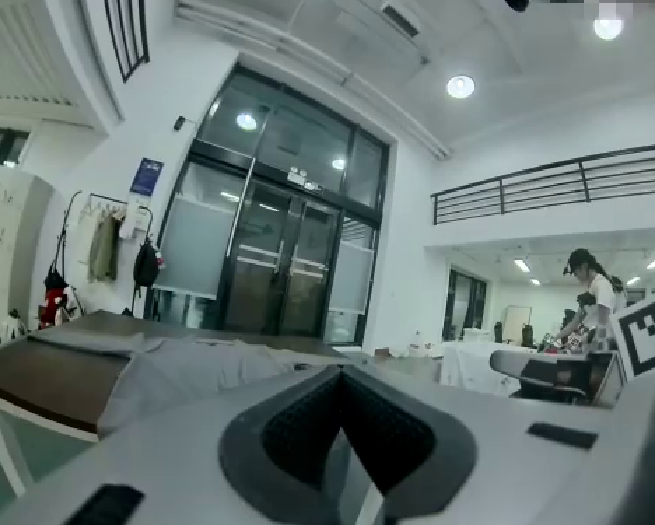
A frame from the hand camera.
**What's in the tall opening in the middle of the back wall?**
Glass double doors

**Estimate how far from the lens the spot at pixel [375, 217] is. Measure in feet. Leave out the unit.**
12.9

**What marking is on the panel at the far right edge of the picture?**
It has a black and white square pattern, like a fiducial marker.

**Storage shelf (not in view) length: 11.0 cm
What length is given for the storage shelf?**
11.0 cm

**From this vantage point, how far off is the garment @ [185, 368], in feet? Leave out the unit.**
1.7

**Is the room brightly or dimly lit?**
Brightly lit

